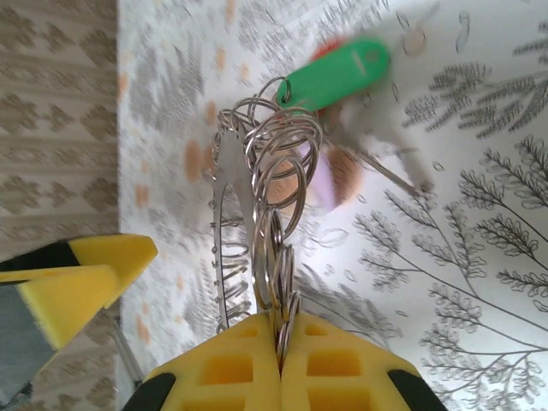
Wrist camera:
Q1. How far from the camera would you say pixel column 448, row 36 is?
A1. around 117mm

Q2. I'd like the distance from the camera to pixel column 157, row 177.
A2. around 411mm

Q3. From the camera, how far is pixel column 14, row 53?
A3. around 570mm

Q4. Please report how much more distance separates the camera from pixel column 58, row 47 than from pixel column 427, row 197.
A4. around 479mm

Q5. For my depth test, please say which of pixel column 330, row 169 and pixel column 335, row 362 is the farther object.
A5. pixel column 330, row 169

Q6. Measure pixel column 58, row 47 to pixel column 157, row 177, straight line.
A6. around 407mm

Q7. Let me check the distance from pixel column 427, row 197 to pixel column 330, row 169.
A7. around 53mm

